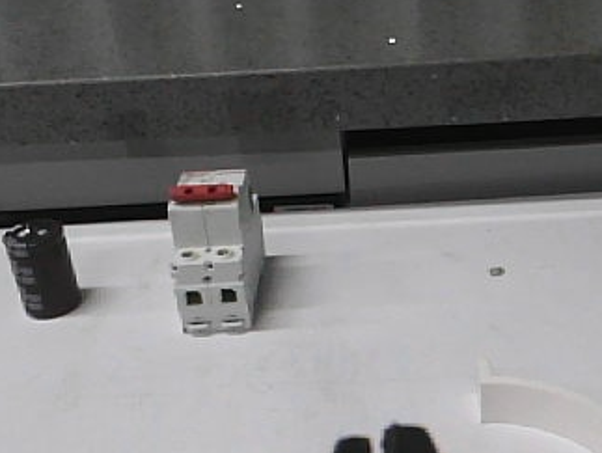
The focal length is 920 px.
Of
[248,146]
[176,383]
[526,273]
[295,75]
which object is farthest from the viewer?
[248,146]

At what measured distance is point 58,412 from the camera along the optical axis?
0.430 metres

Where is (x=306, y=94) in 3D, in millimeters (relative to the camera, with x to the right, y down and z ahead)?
(3, -77, 536)

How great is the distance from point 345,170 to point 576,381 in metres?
0.229

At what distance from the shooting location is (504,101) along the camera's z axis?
528 millimetres

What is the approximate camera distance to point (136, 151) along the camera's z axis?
0.579 m

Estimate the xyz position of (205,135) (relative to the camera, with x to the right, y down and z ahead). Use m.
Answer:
(-0.056, -0.054, 0.554)

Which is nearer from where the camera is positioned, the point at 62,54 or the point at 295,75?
the point at 295,75

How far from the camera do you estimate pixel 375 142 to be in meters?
0.583

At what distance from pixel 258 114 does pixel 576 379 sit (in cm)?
24.3

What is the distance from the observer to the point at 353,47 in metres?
0.562

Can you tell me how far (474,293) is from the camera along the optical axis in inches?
18.96

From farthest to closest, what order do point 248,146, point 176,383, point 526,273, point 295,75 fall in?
point 248,146 → point 295,75 → point 526,273 → point 176,383

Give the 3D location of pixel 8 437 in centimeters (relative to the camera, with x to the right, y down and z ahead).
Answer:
(-12.9, 9.3, 41.8)

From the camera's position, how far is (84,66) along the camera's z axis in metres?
0.573

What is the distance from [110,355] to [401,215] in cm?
20.2

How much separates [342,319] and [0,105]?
242 millimetres

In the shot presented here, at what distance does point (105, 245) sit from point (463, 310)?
23.2 cm

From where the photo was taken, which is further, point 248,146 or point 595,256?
point 248,146

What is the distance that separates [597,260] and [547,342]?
86 millimetres

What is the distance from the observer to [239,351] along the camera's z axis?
45.8 cm

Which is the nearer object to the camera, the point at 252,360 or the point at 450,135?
the point at 252,360

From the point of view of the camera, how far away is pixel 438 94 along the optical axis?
529mm
